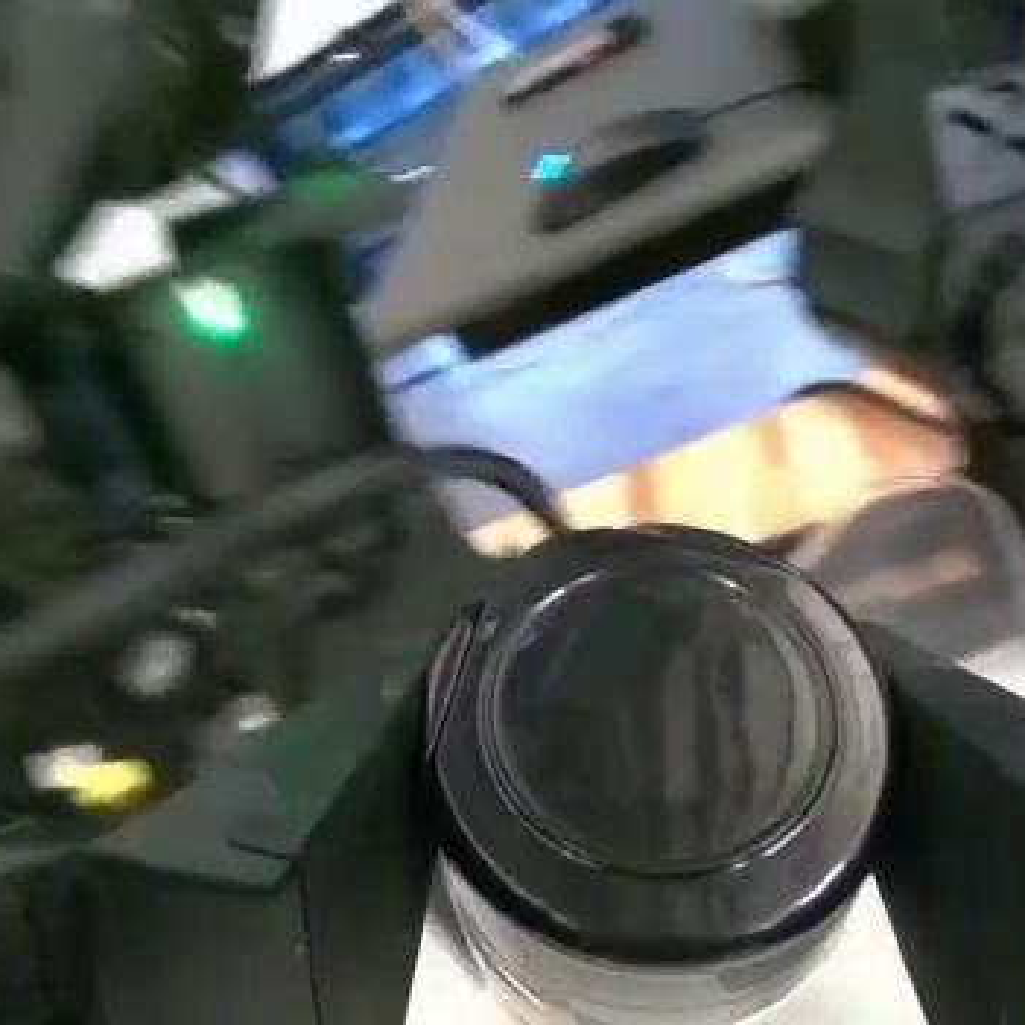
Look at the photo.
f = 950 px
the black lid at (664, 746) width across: 4 cm
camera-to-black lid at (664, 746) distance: 8 cm
